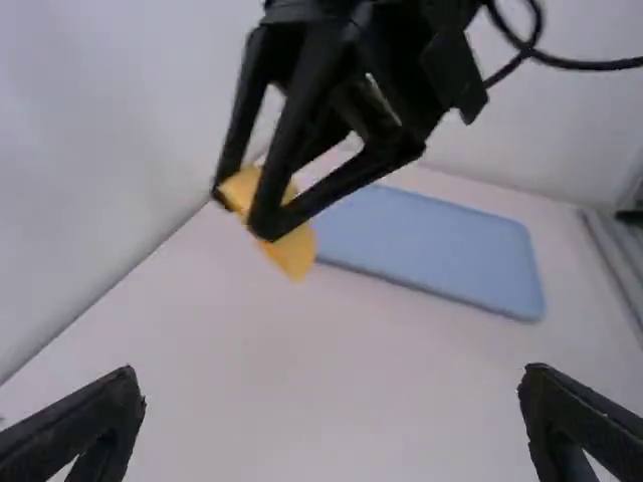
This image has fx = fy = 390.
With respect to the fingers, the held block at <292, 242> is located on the left.
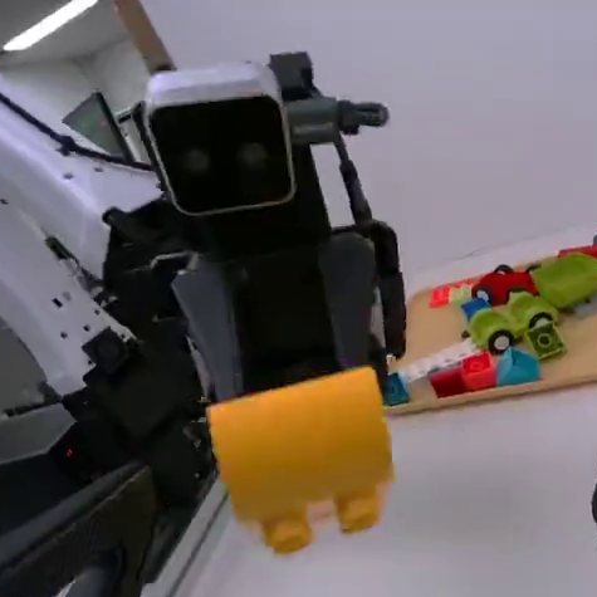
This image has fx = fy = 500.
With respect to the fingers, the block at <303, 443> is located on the left.
